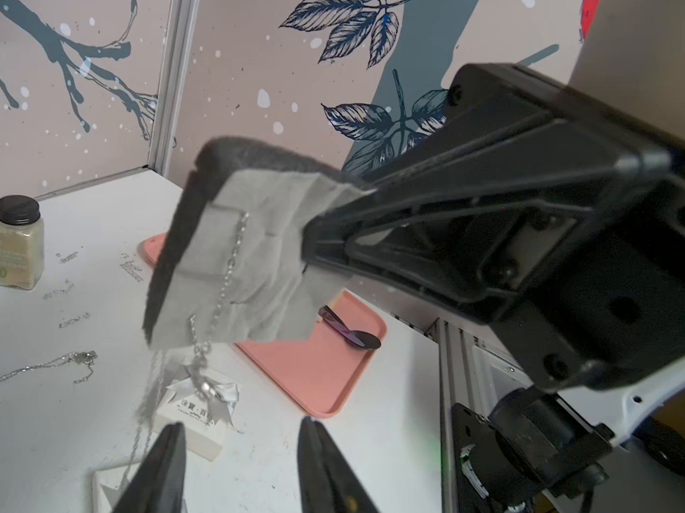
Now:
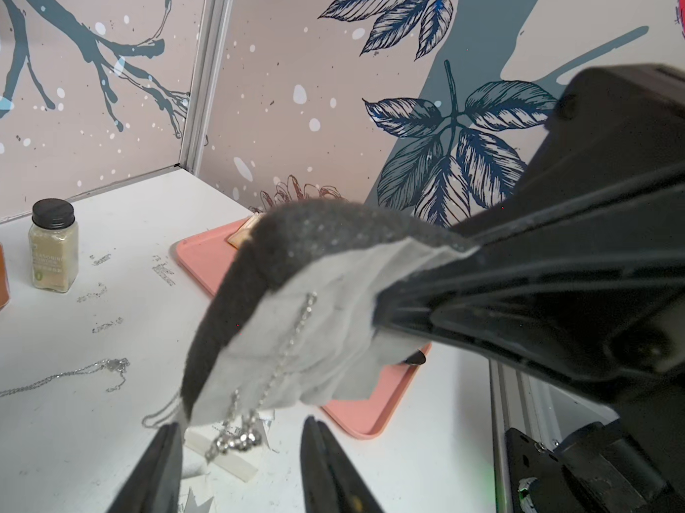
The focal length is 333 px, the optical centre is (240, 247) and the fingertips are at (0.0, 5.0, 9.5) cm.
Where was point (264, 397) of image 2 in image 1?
[215, 322]
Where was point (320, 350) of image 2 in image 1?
[259, 275]
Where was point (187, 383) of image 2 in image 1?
[148, 313]
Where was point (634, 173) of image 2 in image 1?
[483, 134]
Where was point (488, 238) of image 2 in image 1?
[384, 182]
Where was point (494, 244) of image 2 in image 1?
[388, 186]
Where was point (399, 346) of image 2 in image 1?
[327, 282]
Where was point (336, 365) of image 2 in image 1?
[274, 296]
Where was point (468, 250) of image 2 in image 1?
[368, 190]
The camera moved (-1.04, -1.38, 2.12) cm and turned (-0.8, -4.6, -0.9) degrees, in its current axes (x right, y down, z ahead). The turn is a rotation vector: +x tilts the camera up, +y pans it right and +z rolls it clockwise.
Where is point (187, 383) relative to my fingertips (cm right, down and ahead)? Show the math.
Match in image 1: (148, 313)
Lens distortion: small
Without the rotation = (148, 313) rotated by (0.8, 4.6, 0.9) degrees = (175, 306)
Disparity in y = 306 - 383 = -77 px
Pixels from centre = 306 - 247 = 59 px
Depth = (focal length × move down - pixels from centre × move ahead) / disparity = (333 × (-1.38) - 59 × 2.12) / (-77) = (-459.54 - 125.08) / (-77) = -584.62 / (-77) = 7.6 cm
Right of the camera ≈ -1.2 cm
Down from the camera ≈ 2.9 cm
Offset = (right, down, depth) - fingertips = (-1.2, 2.9, 7.6) - (0.0, 5.0, 9.5) = (-1.2, -2.1, -1.9) cm
Between the fingers? no
